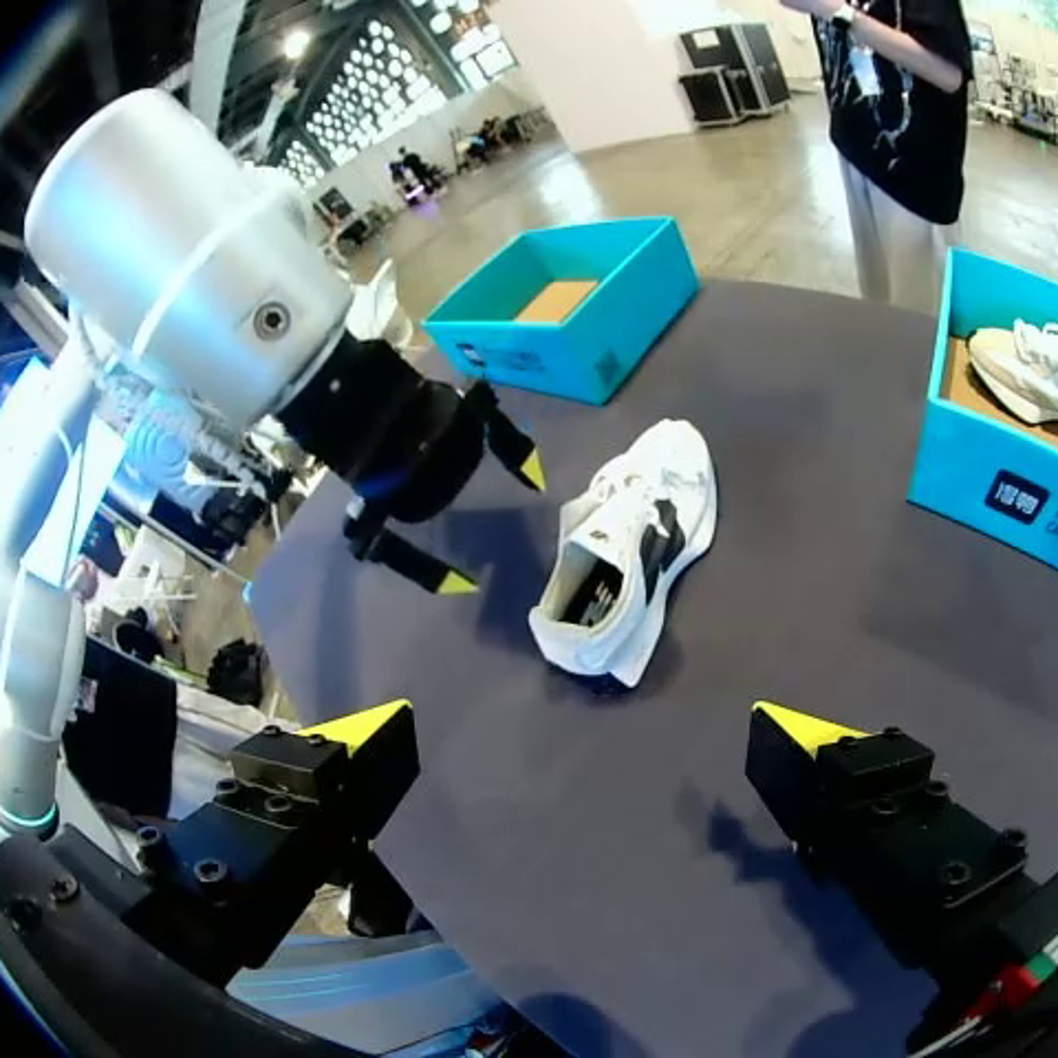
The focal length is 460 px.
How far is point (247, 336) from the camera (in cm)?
13.9
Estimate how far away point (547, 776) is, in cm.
40.7
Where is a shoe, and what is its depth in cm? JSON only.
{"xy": [620, 554], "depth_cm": 38.0}
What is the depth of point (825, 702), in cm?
33.9
